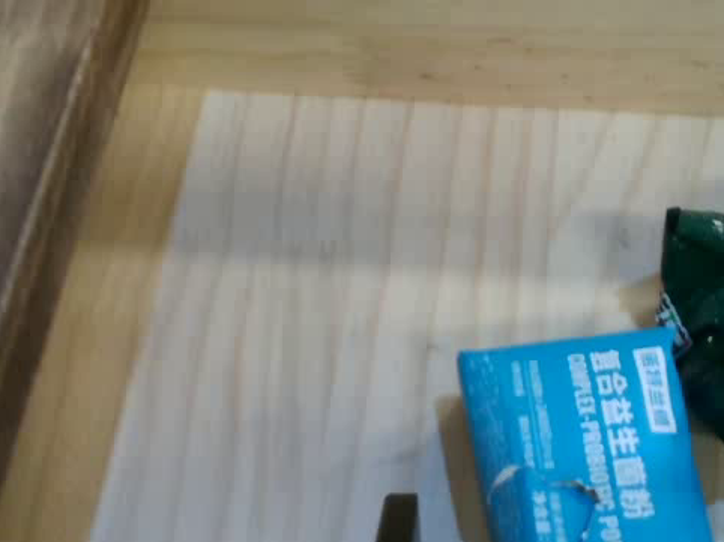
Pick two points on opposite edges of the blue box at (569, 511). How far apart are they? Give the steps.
Physical size: about 5.0 cm
Edges: (488, 528), (700, 486)
Size in pixels = sqrt((700 - 488)^2 + (528 - 486)^2) = 216 px
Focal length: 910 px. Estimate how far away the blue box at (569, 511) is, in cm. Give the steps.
Depth = focal length * physical size / size in pixels = 910 * 5.0 / 216 = 21.1 cm
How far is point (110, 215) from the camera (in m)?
0.296
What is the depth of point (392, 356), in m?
0.269
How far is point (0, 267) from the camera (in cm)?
16.2
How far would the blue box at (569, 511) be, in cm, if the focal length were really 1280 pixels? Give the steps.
Depth = focal length * physical size / size in pixels = 1280 * 5.0 / 216 = 29.6 cm
